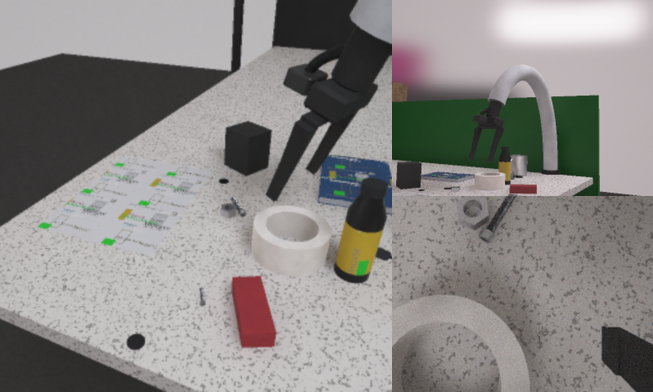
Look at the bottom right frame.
true distance the surface at (427, 229) to the bolt at (499, 216)	6.5 cm
the nut at (473, 202) camera depth	23.4 cm
the surface at (527, 314) to the nut at (473, 202) dist	10.5 cm
the surface at (616, 215) distance from lens	25.4 cm
the bolt at (499, 216) distance from viewpoint	23.2 cm
